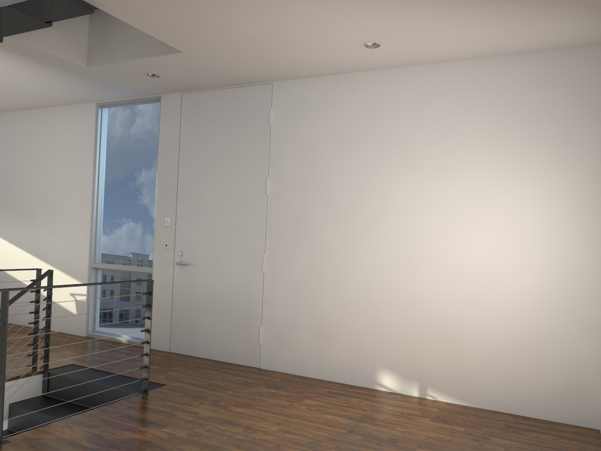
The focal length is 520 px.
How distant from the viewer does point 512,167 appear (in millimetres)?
3192

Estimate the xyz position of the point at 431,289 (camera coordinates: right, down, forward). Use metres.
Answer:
(0.85, 0.33, 3.40)

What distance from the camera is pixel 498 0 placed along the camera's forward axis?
8.26ft

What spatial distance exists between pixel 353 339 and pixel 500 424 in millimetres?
1088

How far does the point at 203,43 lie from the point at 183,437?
2.31 m

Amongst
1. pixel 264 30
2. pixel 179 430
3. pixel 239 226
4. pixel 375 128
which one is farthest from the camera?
pixel 239 226

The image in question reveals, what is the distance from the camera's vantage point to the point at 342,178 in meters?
3.71

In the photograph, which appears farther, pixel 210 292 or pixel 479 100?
pixel 210 292

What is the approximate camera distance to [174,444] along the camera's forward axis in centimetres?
246

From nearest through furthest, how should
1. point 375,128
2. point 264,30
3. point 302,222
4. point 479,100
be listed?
point 264,30 < point 479,100 < point 375,128 < point 302,222

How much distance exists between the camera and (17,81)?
4302mm

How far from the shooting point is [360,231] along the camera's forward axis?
143 inches

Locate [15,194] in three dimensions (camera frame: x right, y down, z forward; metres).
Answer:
(-2.95, -0.47, 5.38)

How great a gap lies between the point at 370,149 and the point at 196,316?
76.7 inches

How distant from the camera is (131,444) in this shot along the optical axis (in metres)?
2.45

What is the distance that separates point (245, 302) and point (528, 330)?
79.6 inches

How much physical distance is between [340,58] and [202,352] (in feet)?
8.20

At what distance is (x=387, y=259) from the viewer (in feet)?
11.6

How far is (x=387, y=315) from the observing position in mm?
3535

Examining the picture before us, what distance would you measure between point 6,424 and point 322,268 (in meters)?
2.96

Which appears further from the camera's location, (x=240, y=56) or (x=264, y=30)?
(x=240, y=56)

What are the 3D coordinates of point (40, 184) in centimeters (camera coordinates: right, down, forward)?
(-261, -54, 521)

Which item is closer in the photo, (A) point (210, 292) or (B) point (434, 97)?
(B) point (434, 97)
